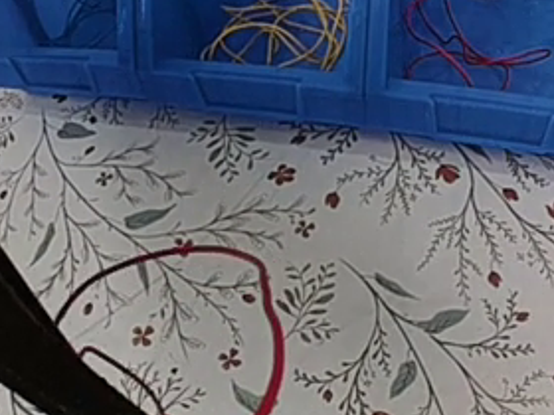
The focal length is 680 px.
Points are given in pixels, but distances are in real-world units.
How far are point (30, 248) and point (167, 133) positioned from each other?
0.409 feet

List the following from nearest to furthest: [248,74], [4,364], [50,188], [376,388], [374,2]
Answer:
[4,364] < [376,388] < [374,2] < [248,74] < [50,188]

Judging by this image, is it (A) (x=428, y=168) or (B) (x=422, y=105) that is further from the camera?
(A) (x=428, y=168)

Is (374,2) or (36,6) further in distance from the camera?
(36,6)

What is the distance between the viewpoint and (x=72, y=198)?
0.448m

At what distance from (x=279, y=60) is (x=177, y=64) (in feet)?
0.303

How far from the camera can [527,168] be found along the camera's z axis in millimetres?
406

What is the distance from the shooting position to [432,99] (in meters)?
0.380

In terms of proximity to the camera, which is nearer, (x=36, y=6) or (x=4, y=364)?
(x=4, y=364)

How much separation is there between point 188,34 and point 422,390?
11.51 inches

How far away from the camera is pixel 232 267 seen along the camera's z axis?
15.58 inches

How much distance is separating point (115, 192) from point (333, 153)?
147 mm

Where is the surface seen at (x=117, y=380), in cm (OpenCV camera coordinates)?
(-8.9, 9.7, 36.2)

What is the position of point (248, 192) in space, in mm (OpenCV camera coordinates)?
(-18, -9, 428)

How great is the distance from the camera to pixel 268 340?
1.193 ft

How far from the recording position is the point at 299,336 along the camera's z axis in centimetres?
36.2

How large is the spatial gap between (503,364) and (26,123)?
15.28 inches

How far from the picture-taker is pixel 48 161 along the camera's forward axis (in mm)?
474

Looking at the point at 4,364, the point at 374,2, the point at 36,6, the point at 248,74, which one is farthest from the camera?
the point at 36,6

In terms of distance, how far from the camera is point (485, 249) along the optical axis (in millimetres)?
377

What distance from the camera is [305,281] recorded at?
383mm

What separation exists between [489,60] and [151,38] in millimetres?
238

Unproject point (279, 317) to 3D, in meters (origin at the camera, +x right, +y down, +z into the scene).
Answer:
(0.002, 0.061, 0.372)
